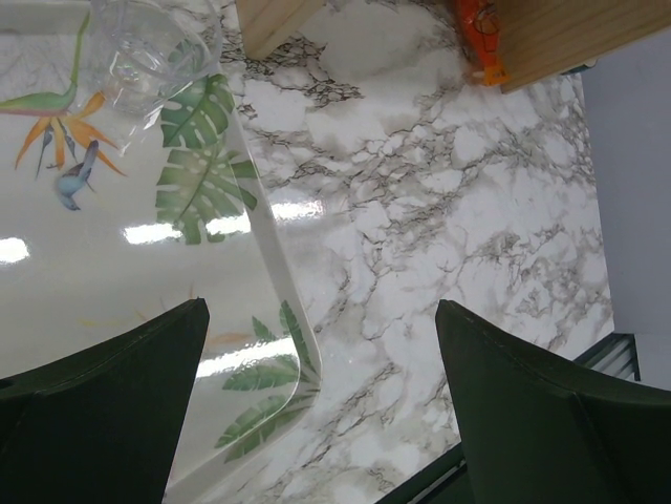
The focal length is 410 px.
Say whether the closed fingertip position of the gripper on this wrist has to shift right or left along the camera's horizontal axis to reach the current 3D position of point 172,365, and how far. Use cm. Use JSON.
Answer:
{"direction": "left", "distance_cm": 4.2}

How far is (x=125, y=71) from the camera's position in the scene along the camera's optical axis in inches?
10.23

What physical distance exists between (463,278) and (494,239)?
85 mm

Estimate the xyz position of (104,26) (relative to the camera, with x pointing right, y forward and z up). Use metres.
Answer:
(-0.147, 0.255, 0.145)

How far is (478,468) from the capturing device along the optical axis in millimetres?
108

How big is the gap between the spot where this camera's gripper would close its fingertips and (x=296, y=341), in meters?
0.186

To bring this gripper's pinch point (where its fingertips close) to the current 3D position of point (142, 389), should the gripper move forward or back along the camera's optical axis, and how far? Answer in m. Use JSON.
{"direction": "back", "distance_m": 0.049}

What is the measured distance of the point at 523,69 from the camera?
531 mm

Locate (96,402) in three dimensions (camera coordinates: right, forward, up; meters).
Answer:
(-0.049, 0.082, -0.029)

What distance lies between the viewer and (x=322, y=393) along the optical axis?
0.346 m

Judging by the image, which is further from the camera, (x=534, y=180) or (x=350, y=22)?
(x=534, y=180)

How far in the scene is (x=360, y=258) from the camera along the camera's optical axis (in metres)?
0.381

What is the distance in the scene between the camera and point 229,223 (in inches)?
11.78

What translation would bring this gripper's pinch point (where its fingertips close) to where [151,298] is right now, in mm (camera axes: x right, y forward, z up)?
(-113, 113, -8)

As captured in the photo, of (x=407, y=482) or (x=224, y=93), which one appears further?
(x=407, y=482)

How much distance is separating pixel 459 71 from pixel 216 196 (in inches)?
14.32

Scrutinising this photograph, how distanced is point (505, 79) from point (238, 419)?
0.514m

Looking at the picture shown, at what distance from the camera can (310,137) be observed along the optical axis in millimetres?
356

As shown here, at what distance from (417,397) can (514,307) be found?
0.211 m

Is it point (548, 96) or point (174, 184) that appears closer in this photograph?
point (174, 184)

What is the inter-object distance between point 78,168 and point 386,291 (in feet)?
0.886

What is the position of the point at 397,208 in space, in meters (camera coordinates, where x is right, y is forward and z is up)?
(0.060, 0.417, 0.049)

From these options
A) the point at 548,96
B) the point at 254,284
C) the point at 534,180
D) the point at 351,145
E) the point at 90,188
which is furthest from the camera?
the point at 548,96

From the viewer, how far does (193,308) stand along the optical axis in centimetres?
13.9

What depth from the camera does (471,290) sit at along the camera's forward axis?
48.6 cm

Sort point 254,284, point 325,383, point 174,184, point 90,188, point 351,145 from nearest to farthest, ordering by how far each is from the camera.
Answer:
point 90,188 → point 174,184 → point 254,284 → point 325,383 → point 351,145

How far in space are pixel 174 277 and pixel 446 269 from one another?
0.971 feet
